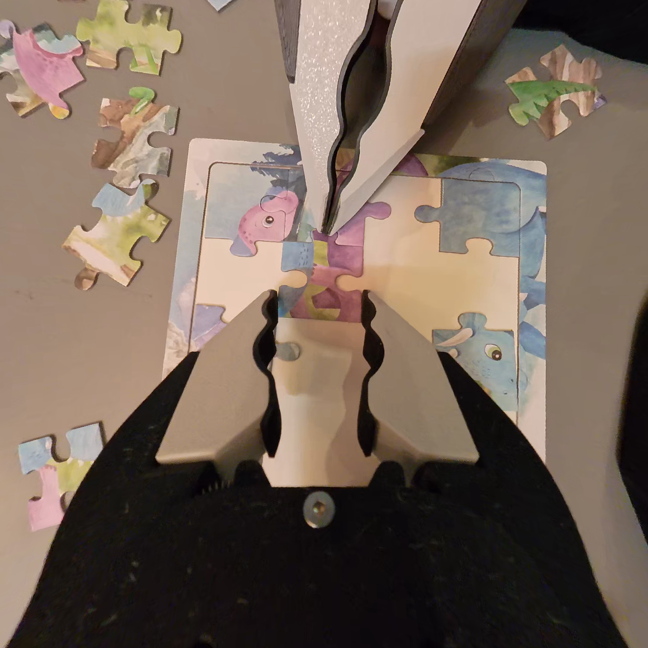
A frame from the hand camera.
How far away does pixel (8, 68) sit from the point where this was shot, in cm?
Approx. 16.9 centimetres
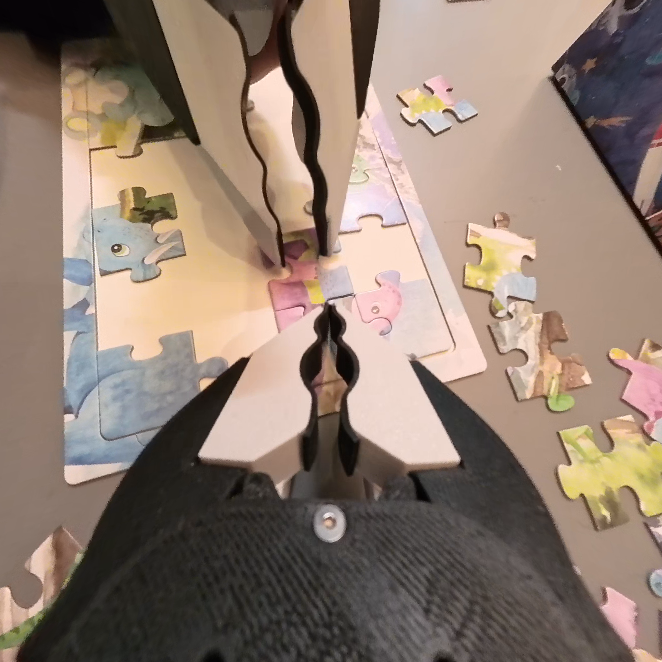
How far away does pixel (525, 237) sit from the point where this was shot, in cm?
Approx. 18.4 centimetres
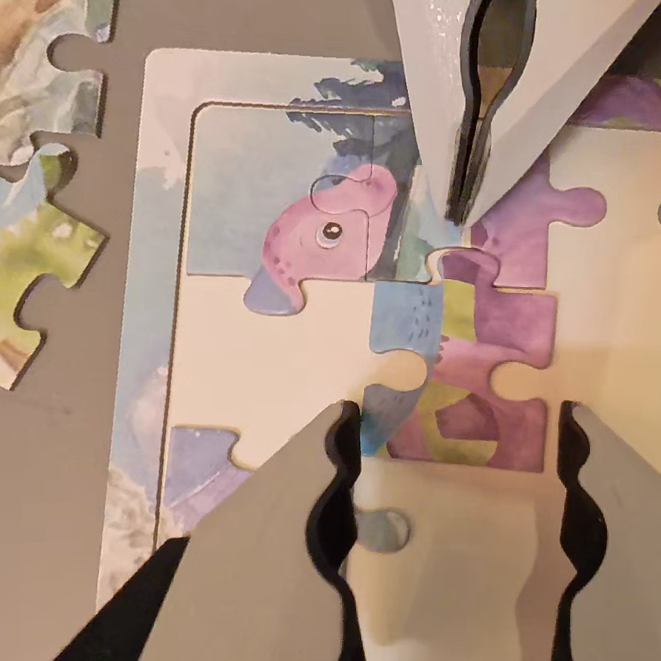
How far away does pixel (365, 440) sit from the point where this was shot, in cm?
Approx. 15.3 centimetres
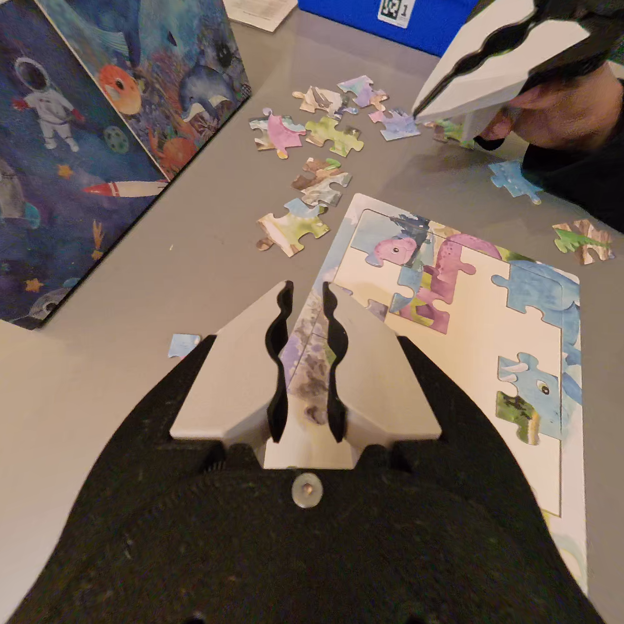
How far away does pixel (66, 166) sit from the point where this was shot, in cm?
Approx. 16.5 centimetres
